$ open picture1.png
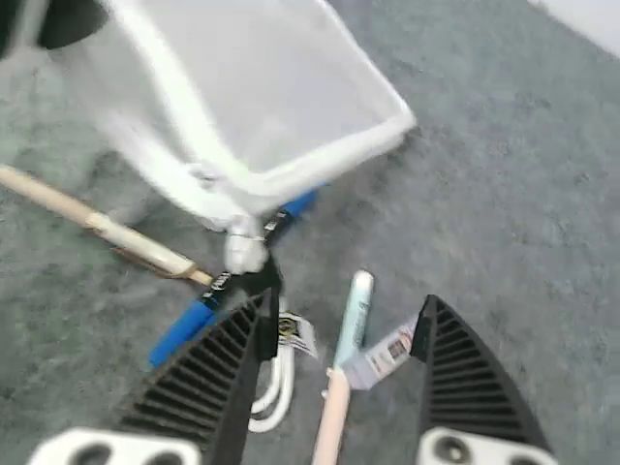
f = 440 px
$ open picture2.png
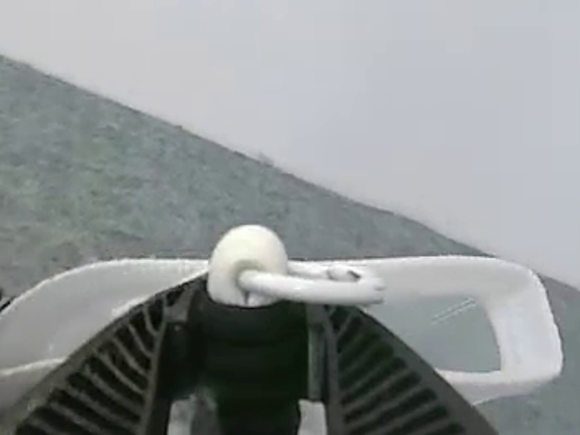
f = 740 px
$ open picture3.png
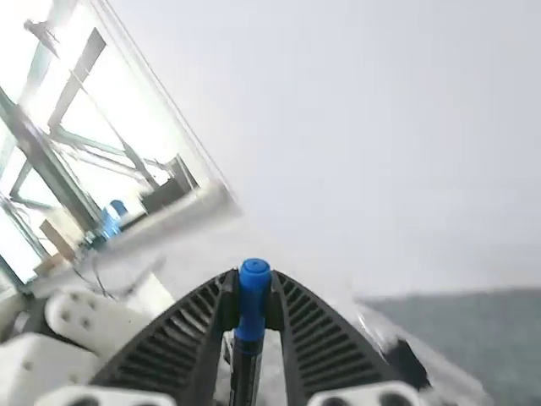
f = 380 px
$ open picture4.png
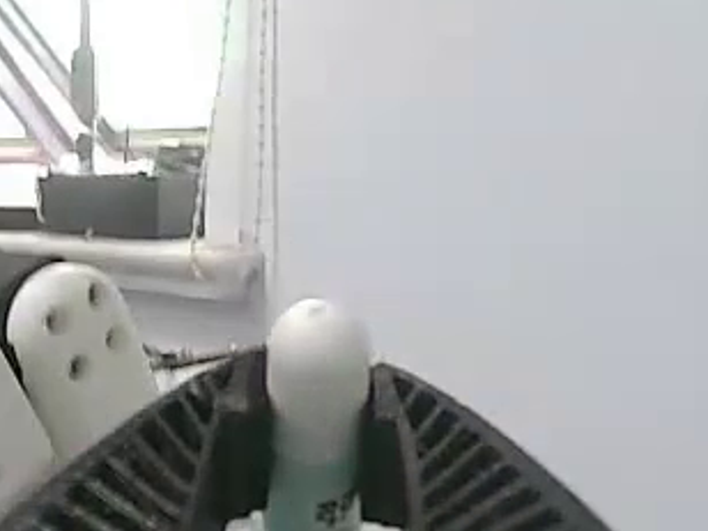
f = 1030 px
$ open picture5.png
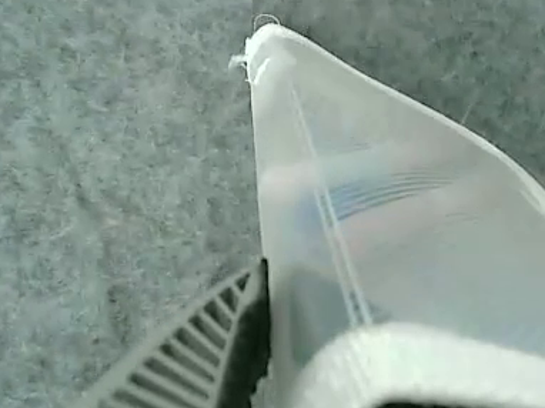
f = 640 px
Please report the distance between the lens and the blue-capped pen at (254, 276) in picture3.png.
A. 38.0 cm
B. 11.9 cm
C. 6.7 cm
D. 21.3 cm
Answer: B
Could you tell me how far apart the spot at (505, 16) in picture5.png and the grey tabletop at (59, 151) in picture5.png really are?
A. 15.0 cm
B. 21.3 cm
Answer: B
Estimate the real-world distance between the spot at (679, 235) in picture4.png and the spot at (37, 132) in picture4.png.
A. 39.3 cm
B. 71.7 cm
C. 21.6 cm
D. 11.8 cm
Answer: B
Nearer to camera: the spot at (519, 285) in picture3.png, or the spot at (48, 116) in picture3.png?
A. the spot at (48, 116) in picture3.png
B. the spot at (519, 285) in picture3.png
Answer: B
